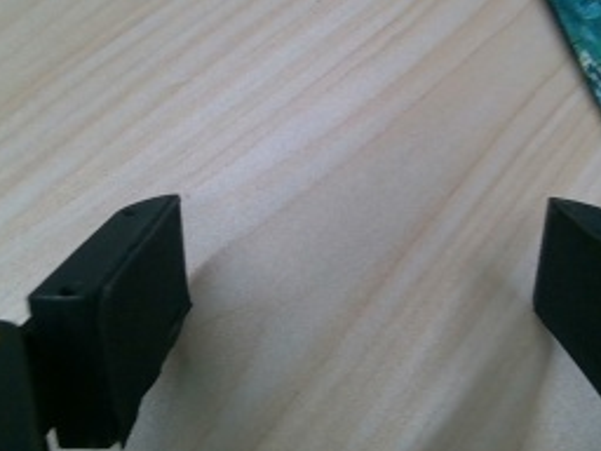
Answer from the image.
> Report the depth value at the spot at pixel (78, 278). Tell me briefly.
Depth: 2.6 in.
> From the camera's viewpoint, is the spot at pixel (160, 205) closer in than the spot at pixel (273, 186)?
Yes.
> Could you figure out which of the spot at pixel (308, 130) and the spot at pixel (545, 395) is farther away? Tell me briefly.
Farther: the spot at pixel (308, 130)
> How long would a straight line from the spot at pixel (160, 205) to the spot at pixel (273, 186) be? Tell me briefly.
Around 1.5 in.
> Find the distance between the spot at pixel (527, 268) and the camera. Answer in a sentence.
That's 4.3 in.
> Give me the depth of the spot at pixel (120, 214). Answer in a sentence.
I'd estimate 3.3 in.
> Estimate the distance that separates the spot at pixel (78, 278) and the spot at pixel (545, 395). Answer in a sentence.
I'd say 3.4 in.
